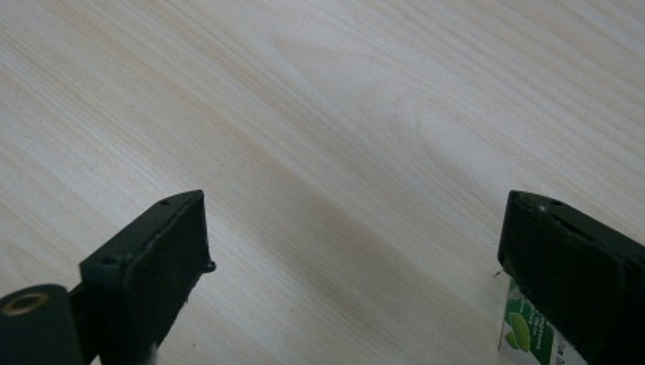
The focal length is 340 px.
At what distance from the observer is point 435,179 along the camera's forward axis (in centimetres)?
18.5

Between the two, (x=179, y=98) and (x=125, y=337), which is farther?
(x=179, y=98)

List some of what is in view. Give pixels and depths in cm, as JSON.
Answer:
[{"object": "small green-printed label", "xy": [528, 335], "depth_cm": 16.7}]

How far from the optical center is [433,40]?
0.640ft

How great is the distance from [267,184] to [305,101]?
0.164 ft

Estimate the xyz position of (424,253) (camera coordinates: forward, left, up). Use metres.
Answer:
(0.179, -0.053, -0.037)

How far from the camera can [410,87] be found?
0.19 meters

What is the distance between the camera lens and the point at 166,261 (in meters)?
0.07

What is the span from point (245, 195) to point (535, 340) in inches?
6.39

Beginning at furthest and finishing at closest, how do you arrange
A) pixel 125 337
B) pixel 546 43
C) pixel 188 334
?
pixel 546 43
pixel 188 334
pixel 125 337

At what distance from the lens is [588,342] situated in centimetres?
6.9

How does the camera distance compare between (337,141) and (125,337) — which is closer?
(125,337)

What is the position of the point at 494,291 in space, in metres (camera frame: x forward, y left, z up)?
(0.177, -0.089, -0.057)

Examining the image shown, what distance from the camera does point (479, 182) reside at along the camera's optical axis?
0.605ft

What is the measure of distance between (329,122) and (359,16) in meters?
0.07

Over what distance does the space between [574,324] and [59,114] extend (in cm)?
24.1

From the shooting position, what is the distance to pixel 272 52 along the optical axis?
194mm

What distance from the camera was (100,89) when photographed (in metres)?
0.19
